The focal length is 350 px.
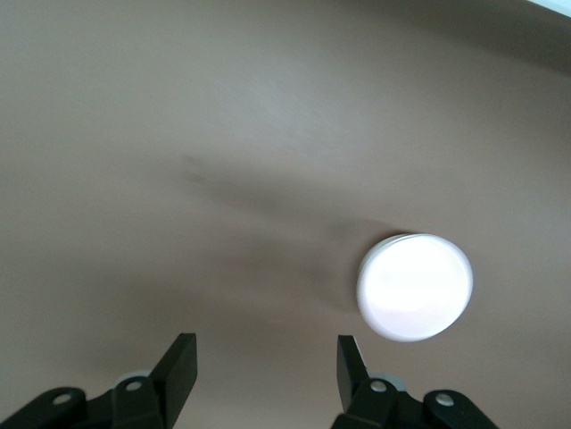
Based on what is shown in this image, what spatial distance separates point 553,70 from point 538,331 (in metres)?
0.33

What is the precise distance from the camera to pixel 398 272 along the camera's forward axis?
1.367 ft

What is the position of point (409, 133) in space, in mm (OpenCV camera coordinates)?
(139, -96, 393)

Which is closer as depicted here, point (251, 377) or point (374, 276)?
point (374, 276)

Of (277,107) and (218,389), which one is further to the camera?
(218,389)

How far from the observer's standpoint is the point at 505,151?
401 mm

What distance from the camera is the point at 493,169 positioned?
406 mm

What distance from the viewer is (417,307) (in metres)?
0.42

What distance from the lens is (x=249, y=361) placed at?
45.6cm

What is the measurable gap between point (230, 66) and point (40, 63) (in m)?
0.20

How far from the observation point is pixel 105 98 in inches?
14.72

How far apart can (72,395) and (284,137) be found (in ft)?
1.07

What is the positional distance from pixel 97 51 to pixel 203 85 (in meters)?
0.12

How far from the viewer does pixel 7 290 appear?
42.2 cm

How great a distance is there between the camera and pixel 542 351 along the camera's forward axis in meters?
0.47

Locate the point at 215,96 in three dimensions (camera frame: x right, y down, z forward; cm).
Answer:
(-8.0, -13.3, 37.7)

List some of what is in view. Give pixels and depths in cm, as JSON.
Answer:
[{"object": "pink bowl", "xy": [415, 286], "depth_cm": 42.0}]

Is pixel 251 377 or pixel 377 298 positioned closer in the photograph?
pixel 377 298
